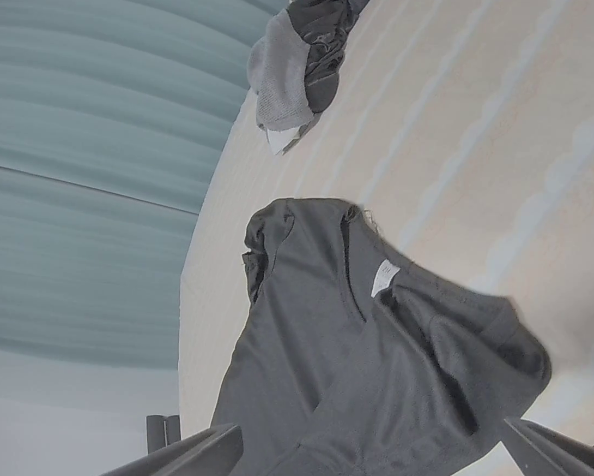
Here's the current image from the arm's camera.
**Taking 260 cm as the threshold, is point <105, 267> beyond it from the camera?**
No.

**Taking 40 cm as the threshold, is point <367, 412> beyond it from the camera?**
No.

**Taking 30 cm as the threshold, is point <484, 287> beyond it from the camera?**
No.

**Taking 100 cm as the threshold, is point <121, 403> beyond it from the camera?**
Yes.

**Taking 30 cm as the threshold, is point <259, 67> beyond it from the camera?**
Yes.

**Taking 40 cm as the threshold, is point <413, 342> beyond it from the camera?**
No.

